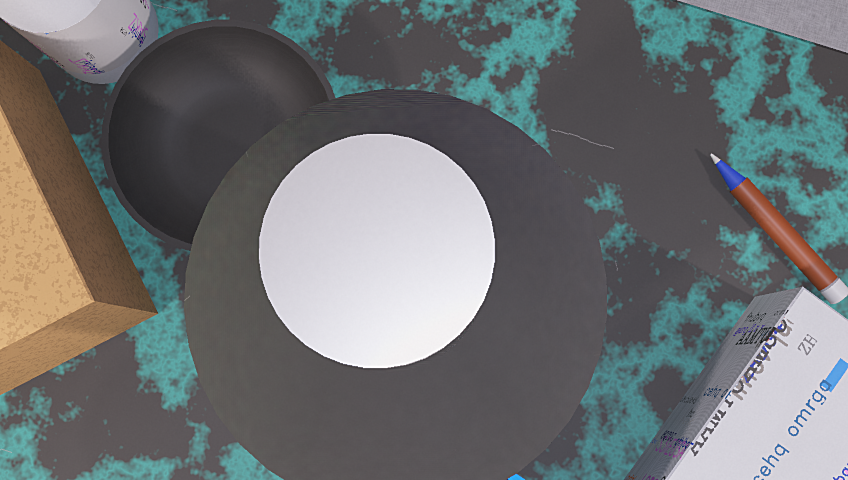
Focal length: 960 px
i need the depth for the pen at (x=783, y=234) 427 mm
Judging from the image, how far is the bottle at (x=395, y=293) from the pen at (x=783, y=234)? 345 mm
Determine the distance from the bowl at (x=199, y=116) to pixel (x=810, y=233). 282 mm
Pixel (x=810, y=233) is how far from the camera? 437 mm
Estimate the distance between the camera and pixel (x=351, y=291). 122 mm
How far would I have to move to get from pixel (x=351, y=291) to pixel (x=265, y=94) in a straight line? 333 mm
